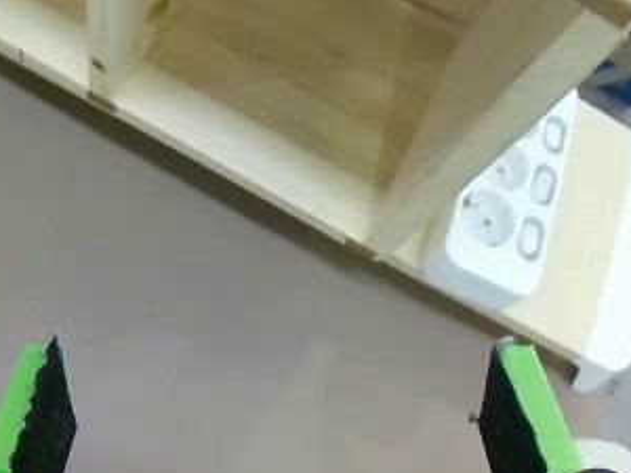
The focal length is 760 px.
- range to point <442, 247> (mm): 470
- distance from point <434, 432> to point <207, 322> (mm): 176
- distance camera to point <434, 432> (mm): 522
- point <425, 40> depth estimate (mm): 534
